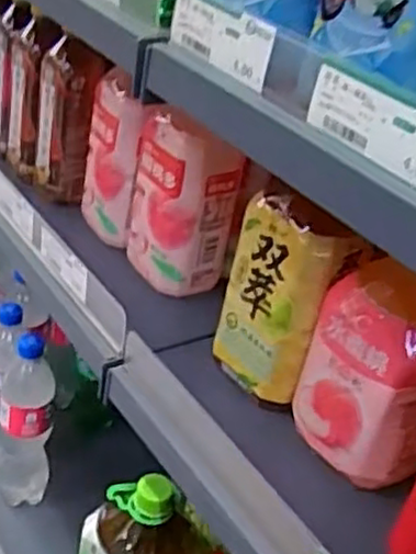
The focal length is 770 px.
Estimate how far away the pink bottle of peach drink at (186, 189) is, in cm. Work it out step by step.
Edges: (197, 121), (161, 293)
Physical span: about 16.5 cm
Span in the image = sqrt((197 - 161)^2 + (293 - 121)^2) = 176 px
Distance = focal length * physical span / span in the image = 770 * 16.5 / 176 = 72.2 cm
